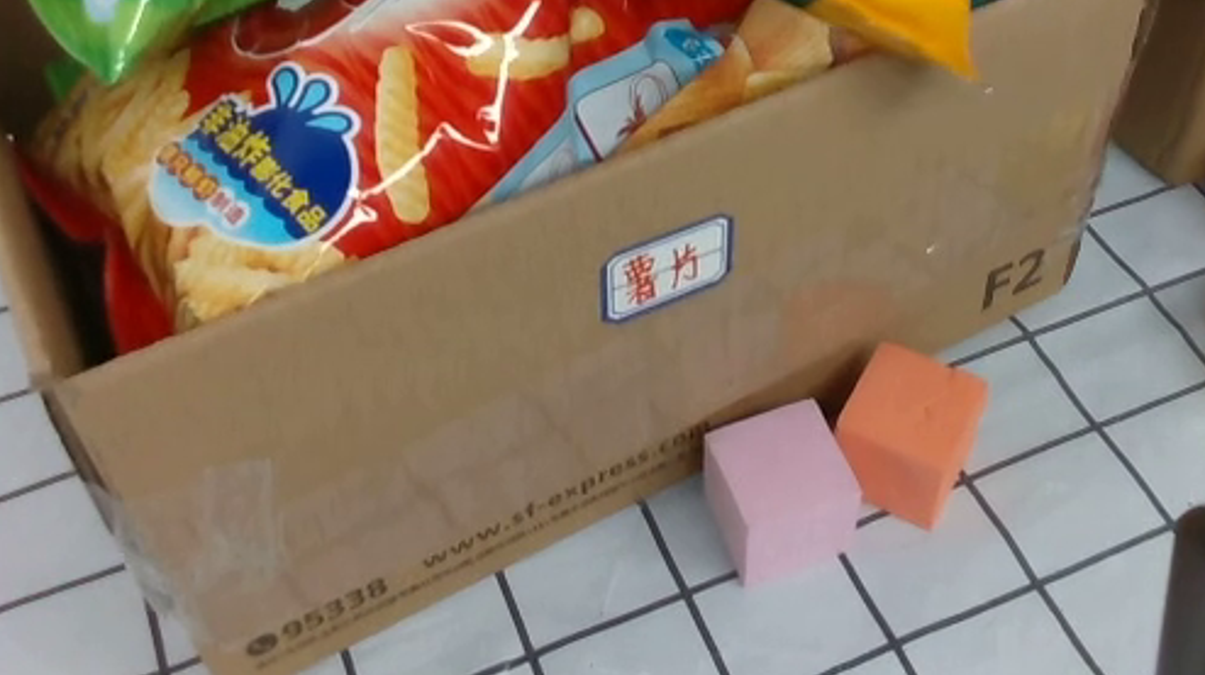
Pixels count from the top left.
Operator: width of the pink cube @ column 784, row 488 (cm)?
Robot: It measures about 4.3 centimeters.
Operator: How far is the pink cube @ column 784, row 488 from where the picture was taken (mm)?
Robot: Approximately 430 millimeters.
